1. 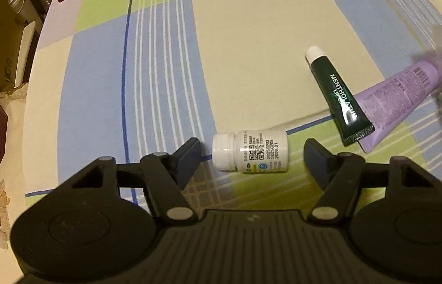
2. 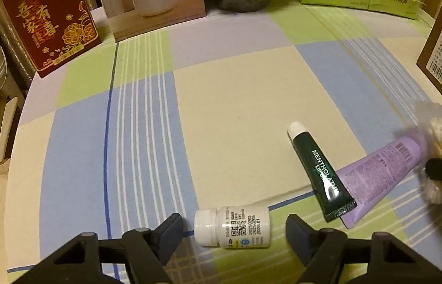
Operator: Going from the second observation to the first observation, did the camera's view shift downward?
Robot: Yes
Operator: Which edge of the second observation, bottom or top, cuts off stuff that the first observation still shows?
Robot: Bottom
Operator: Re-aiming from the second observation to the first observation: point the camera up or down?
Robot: Down
